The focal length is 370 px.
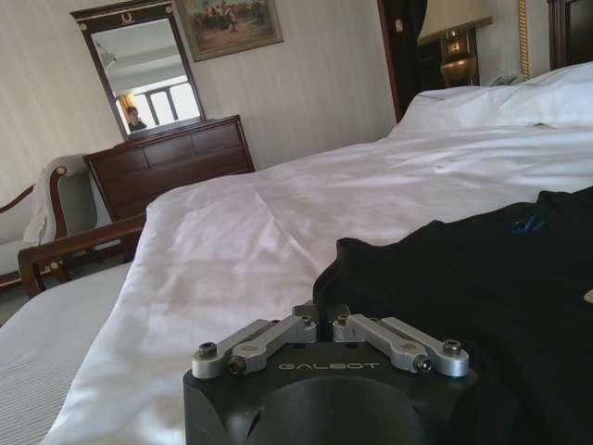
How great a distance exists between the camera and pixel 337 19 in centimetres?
328.1

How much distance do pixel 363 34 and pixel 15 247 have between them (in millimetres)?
3331

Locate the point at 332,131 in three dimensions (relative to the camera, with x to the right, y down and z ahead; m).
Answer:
(0.322, -0.922, 3.512)

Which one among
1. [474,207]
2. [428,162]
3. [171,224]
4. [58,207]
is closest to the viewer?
[474,207]

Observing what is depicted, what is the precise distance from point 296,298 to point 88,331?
2.323 ft

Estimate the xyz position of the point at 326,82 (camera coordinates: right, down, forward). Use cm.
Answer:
(26.0, -134.1, 339.2)

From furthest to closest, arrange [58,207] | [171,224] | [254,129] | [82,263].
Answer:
[254,129] > [82,263] > [58,207] > [171,224]

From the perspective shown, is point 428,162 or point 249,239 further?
point 428,162

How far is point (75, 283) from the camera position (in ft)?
4.116

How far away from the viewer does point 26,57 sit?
2740mm

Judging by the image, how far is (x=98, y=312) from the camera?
961mm

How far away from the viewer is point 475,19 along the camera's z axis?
2091 mm

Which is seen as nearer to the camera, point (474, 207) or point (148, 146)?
point (474, 207)

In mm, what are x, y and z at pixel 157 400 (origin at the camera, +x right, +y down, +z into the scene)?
(-119, 145, 305)

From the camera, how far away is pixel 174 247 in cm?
74.5

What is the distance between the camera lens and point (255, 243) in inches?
24.01

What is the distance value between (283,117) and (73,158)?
1740mm

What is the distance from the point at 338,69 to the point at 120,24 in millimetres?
1845

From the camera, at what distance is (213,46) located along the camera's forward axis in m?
3.058

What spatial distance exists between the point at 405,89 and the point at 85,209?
115.99 inches

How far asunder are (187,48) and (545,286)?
3.293 metres

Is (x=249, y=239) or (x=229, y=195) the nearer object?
(x=249, y=239)

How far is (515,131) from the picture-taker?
959mm
